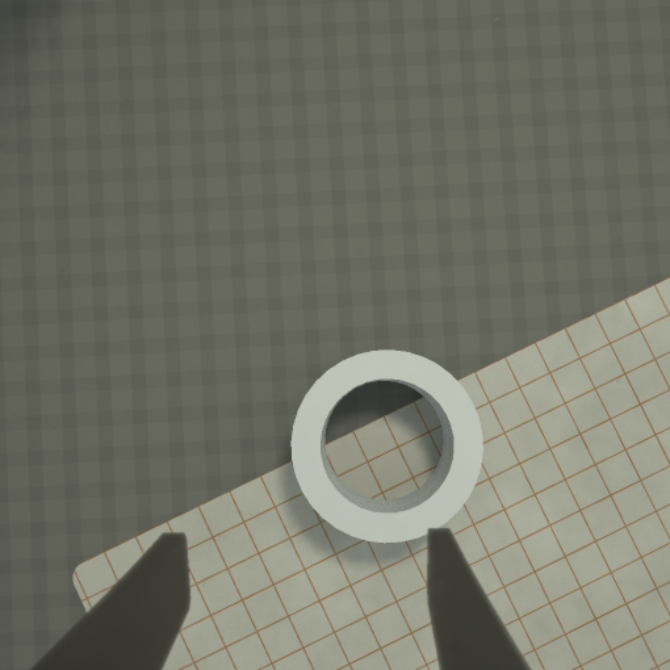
Input: What horizontal-and-vertical displacement aligns the gripper with pixel <520, 25>?
Output: Right 4.6 inches; up 7.9 inches.
Input: From the jaws, how far left or right is the roll of tape at pixel <414, 505>?
Output: Right 1.6 inches.
